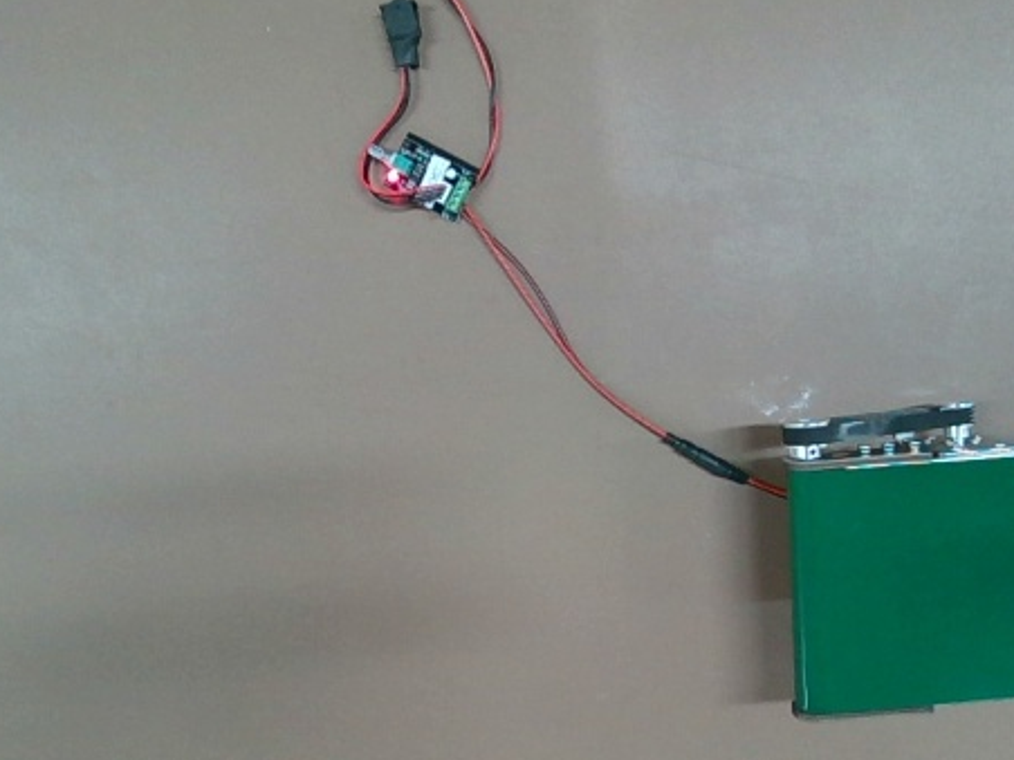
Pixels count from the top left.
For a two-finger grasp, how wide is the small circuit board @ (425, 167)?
3.3 centimeters.
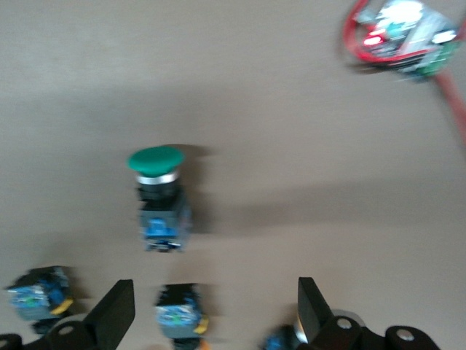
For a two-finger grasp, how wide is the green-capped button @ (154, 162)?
3.9 centimeters.
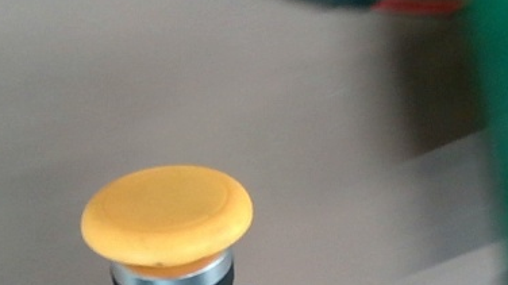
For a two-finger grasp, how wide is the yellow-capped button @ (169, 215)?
3.8 centimeters.
